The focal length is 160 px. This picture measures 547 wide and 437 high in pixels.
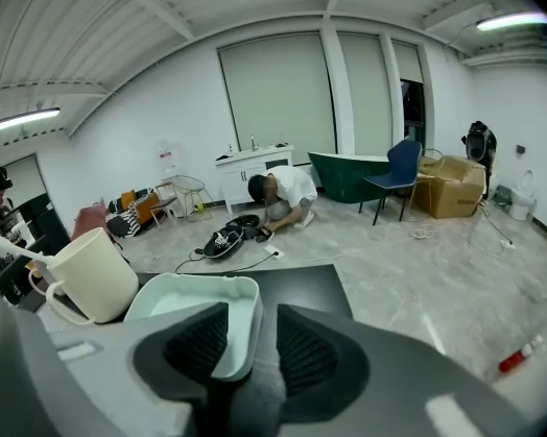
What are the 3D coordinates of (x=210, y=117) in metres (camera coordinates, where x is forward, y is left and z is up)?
(2.128, 0.950, 1.616)

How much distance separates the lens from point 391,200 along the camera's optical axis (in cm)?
199.5

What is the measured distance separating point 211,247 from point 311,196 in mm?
1099

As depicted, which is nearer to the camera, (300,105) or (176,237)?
(176,237)

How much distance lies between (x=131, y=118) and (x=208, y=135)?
162.3cm

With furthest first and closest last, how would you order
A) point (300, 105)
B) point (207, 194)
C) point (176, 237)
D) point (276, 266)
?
point (207, 194), point (300, 105), point (176, 237), point (276, 266)

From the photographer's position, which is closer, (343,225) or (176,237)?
(343,225)

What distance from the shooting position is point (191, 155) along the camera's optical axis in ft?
7.680

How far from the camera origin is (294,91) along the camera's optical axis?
2.101m

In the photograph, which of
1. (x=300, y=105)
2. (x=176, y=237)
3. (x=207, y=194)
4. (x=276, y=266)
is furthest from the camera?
(x=207, y=194)

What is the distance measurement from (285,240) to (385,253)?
0.900 m

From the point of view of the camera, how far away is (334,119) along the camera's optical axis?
7.594 feet

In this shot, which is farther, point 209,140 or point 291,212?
point 209,140

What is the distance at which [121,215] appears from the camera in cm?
199.8

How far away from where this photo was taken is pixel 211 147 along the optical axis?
232.1 centimetres

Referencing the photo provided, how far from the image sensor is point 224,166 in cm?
197.5

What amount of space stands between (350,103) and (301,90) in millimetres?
772

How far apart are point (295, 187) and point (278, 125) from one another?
155.4cm

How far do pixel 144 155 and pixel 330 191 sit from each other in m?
3.247

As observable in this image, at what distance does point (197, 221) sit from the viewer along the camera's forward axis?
2252 millimetres

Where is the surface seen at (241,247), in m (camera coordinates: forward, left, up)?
(1.526, 0.316, -0.293)

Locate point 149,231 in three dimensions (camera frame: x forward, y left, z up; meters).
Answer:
(2.228, 2.131, -0.196)

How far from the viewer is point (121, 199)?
7.694 ft
